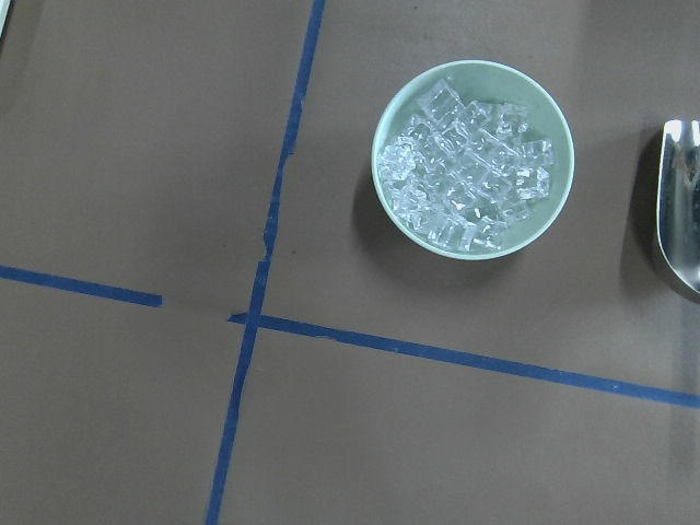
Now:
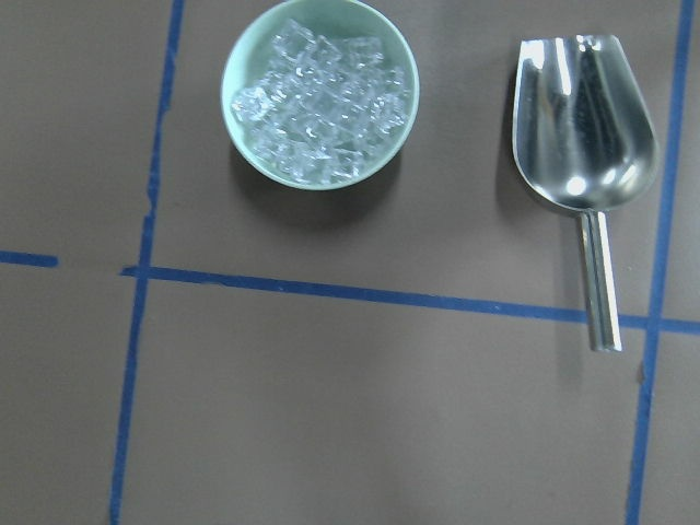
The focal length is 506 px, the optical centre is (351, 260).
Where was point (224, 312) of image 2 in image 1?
[335, 368]
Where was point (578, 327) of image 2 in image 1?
[692, 412]
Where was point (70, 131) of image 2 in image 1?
[186, 167]
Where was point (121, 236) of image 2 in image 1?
[232, 281]
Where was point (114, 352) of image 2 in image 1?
[214, 402]
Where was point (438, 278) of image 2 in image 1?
[557, 351]
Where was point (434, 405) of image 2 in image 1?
[545, 481]
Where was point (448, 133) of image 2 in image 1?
[578, 206]
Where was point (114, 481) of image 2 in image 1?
out of view
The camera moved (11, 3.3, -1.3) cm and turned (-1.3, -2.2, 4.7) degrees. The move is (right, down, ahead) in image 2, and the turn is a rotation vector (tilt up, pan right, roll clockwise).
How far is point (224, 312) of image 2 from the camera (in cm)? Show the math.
Same point in image 1: (335, 368)
Lens distortion: small
Without the rotation = (335, 368) rotated by (1.3, 2.2, -4.7) degrees = (363, 356)
Parallax in x = 363 − 224 = 139 px
Pixels from centre = 363 − 351 = 12 px
Depth = (focal length × move right − pixels from centre × move ahead) / parallax = (506 × 11 − 12 × (-1.3)) / 139 = (5566 − (-15.6)) / 139 = 5581.6 / 139 = 40.2 cm
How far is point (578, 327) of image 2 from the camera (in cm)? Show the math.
Same point in image 1: (692, 412)
Lens distortion: small
Without the rotation = (692, 412) rotated by (1.3, 2.2, -4.7) degrees = (730, 374)
Parallax in x = 730 − 578 = 152 px
Pixels from centre = 730 − 351 = 379 px
Depth = (focal length × move right − pixels from centre × move ahead) / parallax = (506 × 11 − 379 × (-1.3)) / 152 = (5566 − (-492.7)) / 152 = 6058.7 / 152 = 39.9 cm
